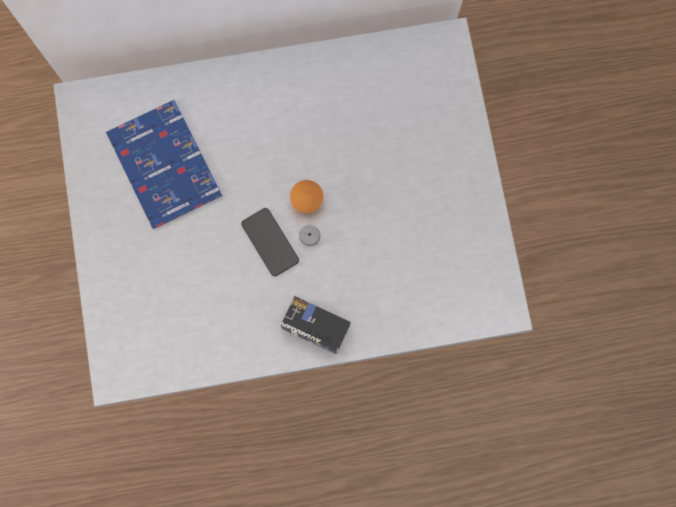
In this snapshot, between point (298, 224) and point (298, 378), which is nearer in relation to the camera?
point (298, 224)

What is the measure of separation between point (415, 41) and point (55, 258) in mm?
1449

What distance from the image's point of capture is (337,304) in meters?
2.128

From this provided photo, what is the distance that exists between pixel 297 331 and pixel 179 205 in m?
0.392

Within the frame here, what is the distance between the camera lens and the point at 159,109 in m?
2.198

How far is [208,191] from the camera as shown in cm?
216.3

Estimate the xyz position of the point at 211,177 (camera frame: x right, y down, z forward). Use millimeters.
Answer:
(-279, -169, 2169)

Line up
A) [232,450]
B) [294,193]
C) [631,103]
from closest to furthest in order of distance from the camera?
[294,193] < [232,450] < [631,103]

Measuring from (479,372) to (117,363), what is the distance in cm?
130.9

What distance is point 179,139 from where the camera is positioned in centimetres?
218.5

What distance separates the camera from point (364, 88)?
222.2 centimetres

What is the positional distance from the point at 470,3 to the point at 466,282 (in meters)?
1.444

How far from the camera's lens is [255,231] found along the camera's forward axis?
2149mm

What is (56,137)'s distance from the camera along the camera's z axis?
316.4cm

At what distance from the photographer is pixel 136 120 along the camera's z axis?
86.31 inches

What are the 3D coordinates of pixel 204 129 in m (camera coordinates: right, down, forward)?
(-0.299, -0.279, 2.201)

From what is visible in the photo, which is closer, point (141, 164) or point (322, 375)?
point (141, 164)
